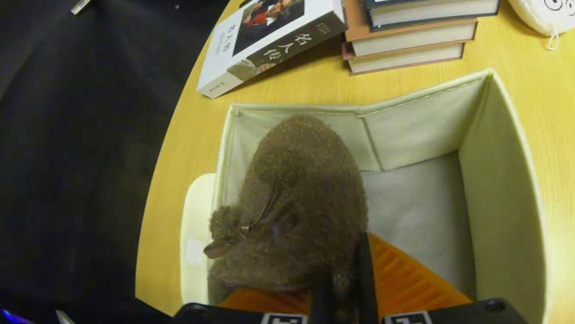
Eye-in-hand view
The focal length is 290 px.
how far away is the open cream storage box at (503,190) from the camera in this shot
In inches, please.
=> 6.4 in
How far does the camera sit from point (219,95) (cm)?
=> 48.5 cm
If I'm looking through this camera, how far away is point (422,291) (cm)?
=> 8.9 cm
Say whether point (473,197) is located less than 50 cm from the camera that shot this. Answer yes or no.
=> Yes
